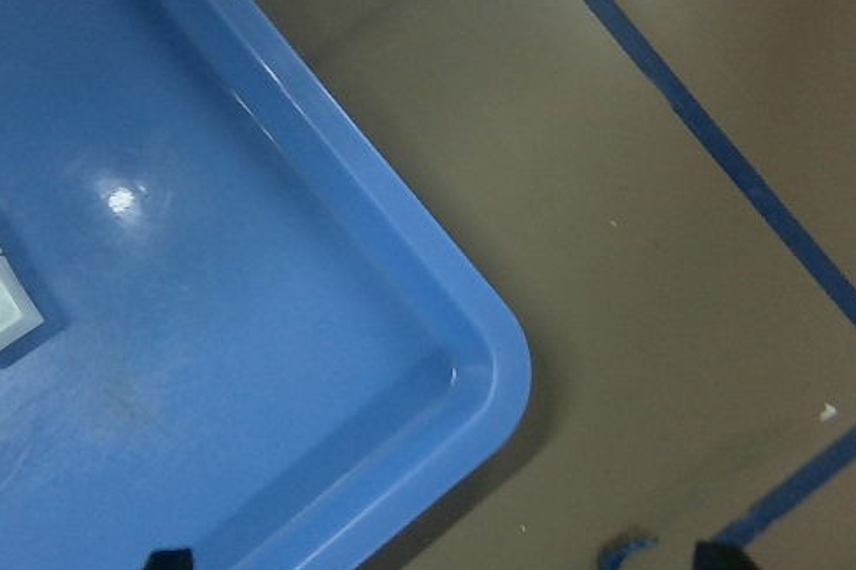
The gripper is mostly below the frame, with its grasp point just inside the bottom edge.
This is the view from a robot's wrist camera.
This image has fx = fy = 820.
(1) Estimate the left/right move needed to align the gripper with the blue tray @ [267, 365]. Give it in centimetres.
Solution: left: 5.6 cm
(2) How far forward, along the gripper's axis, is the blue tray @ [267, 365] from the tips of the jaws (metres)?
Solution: 0.160 m
